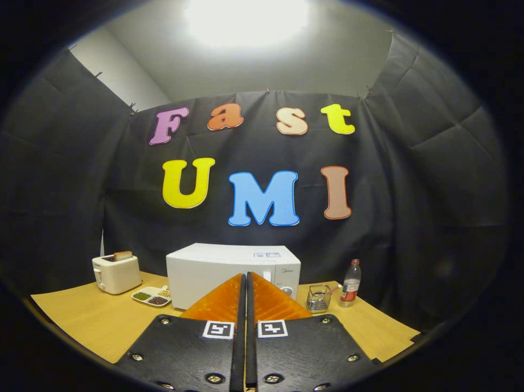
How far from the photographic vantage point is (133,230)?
79.8cm

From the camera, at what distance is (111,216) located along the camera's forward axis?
31.74 inches

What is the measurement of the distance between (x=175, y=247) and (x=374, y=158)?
116.4 centimetres

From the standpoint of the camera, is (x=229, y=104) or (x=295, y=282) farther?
(x=229, y=104)

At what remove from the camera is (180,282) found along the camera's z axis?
0.417m

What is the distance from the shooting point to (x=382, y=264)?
643mm

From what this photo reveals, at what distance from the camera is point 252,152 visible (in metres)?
0.888

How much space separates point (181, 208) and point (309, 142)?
0.770m

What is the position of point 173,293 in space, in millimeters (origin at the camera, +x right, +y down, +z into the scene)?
(-259, 336, 413)

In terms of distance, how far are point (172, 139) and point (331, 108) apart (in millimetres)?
1010

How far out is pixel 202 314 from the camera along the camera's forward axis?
75mm

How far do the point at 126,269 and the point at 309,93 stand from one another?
4.966 feet

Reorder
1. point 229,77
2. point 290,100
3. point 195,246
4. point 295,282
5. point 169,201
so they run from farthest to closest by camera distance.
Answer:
point 229,77
point 290,100
point 169,201
point 195,246
point 295,282

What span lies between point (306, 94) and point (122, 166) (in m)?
1.321

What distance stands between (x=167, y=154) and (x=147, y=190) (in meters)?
0.259

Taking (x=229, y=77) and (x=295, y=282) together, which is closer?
(x=295, y=282)

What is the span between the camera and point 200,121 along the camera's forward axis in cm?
95.9

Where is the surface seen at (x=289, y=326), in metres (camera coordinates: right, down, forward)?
(0.015, 0.071, 0.063)

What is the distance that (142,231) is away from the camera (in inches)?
31.44

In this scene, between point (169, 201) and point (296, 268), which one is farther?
point (169, 201)

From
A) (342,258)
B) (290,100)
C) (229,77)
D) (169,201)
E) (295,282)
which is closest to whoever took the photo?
(295,282)

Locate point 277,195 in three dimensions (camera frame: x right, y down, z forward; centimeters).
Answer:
(7.3, -0.5, 82.8)

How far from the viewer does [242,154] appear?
2.910 feet
